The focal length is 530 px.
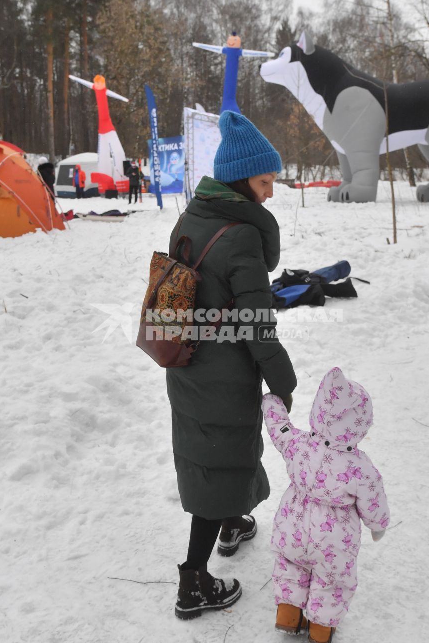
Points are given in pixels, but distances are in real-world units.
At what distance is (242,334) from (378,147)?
10165 millimetres

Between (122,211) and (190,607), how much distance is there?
11072 mm

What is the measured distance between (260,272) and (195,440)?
63 cm

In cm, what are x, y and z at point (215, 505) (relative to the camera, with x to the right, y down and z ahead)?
(1, 64, 186)

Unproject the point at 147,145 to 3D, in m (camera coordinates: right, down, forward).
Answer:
(-3.04, -7.94, 24.20)

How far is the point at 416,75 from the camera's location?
17.6 m

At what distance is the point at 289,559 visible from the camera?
1.76 meters

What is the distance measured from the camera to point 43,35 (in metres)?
22.5

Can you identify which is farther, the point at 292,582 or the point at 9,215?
the point at 9,215

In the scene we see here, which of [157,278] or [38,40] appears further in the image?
[38,40]

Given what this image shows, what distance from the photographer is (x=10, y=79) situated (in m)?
29.3

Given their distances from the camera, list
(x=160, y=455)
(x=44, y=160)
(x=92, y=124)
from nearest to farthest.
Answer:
(x=160, y=455) → (x=44, y=160) → (x=92, y=124)

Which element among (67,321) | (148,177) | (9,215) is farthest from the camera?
(148,177)

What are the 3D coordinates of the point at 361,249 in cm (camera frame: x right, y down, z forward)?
(187, -91, 679)

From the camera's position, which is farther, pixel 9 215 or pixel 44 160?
pixel 44 160

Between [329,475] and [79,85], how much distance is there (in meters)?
31.5

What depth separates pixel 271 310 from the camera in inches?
70.4

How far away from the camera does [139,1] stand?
75.0 feet

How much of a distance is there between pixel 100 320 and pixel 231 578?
303 centimetres

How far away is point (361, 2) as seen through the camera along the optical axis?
48.6ft

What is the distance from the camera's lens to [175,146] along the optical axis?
1491cm

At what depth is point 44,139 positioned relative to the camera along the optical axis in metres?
32.3

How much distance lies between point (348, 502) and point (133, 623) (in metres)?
0.91
